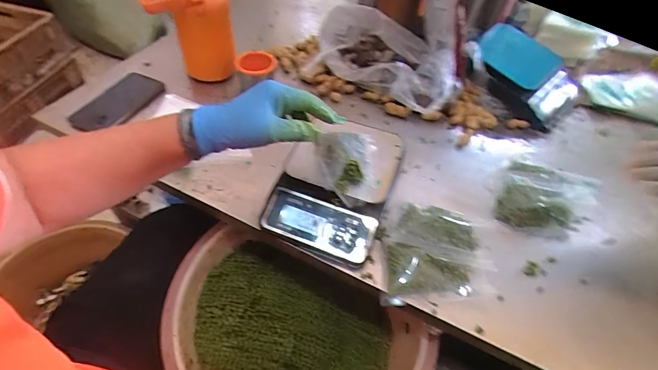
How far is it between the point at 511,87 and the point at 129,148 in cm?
65.7

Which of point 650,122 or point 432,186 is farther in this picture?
point 650,122

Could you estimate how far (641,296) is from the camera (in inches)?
20.02

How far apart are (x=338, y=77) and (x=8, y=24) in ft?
4.491

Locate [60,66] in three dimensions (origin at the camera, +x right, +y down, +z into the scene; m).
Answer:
(-0.969, -0.428, 1.327)

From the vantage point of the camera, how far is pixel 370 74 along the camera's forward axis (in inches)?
25.77

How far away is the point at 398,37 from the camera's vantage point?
73.4 cm

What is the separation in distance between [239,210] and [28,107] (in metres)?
1.118

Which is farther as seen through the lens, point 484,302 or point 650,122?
point 650,122

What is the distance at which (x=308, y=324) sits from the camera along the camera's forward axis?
0.592 metres

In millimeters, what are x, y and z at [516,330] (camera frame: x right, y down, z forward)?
(215, 167, 423)

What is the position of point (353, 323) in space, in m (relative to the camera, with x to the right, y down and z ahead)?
(0.041, 0.235, 0.622)

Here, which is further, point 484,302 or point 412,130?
point 412,130

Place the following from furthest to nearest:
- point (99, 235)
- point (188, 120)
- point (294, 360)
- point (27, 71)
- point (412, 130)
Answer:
1. point (27, 71)
2. point (99, 235)
3. point (412, 130)
4. point (294, 360)
5. point (188, 120)

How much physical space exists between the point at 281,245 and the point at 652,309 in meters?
0.512

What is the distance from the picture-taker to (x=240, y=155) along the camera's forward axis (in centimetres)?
57.4

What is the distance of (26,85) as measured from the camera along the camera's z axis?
1175mm

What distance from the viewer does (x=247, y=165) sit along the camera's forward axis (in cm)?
56.2

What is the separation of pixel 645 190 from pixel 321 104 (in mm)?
441

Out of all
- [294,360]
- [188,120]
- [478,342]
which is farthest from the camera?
[294,360]

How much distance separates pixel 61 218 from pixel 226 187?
0.205 meters

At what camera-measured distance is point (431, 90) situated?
666 millimetres

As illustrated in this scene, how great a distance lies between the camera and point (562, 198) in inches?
20.41
